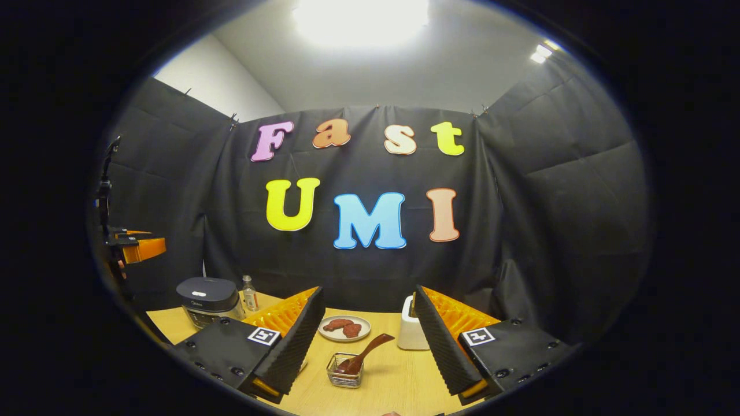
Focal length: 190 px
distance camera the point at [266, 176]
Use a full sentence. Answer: The camera is separated from the point at [266, 176] by 93.8 centimeters.
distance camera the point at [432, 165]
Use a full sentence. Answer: The camera is separated from the point at [432, 165] by 93.6 centimeters.
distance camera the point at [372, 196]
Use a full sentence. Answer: The camera is separated from the point at [372, 196] by 90.9 centimeters.
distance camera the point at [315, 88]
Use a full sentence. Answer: The camera is separated from the point at [315, 88] by 215.9 centimeters.
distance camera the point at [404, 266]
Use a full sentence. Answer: The camera is separated from the point at [404, 266] by 84.8 centimeters.
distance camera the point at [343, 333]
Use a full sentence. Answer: The camera is separated from the point at [343, 333] by 53.3 centimeters.
